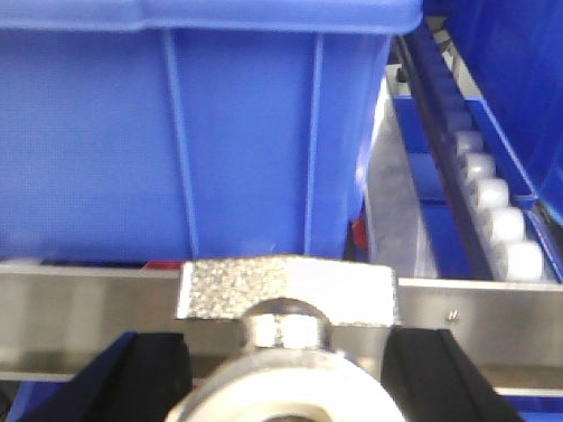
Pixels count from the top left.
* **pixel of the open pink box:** No open pink box in this image
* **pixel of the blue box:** x=156, y=110
